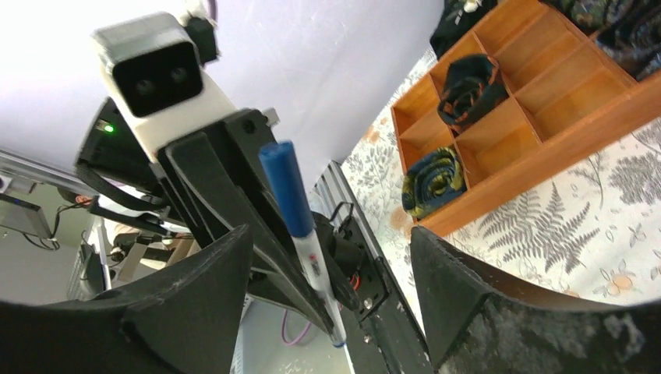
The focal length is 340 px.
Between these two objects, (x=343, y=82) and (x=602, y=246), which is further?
(x=343, y=82)

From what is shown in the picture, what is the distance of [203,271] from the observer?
9.2cm

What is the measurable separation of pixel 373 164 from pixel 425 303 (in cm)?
54.5

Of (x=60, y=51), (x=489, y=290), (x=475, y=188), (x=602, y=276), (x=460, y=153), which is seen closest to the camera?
(x=489, y=290)

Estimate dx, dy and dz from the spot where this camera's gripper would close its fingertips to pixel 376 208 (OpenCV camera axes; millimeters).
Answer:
(77, 13, 445)

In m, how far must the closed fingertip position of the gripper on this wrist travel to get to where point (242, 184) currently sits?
0.068

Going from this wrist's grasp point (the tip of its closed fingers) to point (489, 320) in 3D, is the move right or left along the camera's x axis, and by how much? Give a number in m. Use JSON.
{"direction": "right", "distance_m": 0.035}

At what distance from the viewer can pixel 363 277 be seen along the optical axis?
1.761 ft

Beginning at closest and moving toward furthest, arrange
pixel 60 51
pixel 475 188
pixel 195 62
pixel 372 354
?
1. pixel 195 62
2. pixel 475 188
3. pixel 372 354
4. pixel 60 51

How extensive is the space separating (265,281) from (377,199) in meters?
0.423

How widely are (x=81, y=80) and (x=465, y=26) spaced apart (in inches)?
26.30

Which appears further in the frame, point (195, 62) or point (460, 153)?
point (460, 153)

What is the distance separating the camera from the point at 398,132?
548 millimetres

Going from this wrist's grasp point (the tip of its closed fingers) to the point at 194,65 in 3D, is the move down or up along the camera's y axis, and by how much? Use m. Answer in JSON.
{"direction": "up", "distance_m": 0.084}

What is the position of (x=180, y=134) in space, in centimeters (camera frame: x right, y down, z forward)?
(-8.7, -3.2, 19.1)

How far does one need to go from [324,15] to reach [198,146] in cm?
56.3

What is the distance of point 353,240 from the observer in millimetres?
598

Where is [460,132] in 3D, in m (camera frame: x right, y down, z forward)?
(0.163, -0.076, 0.432)

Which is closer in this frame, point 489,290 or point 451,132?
point 489,290

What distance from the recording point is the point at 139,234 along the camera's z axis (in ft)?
2.590

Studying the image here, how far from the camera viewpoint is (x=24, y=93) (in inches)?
23.62

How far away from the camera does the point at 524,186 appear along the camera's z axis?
0.373m

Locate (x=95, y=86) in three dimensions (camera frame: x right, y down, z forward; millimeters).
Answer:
(-441, -193, 619)

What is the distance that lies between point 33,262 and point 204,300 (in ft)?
3.379

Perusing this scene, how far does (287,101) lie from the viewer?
0.717 metres

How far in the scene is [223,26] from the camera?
2.017ft

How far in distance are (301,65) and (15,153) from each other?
58.1cm
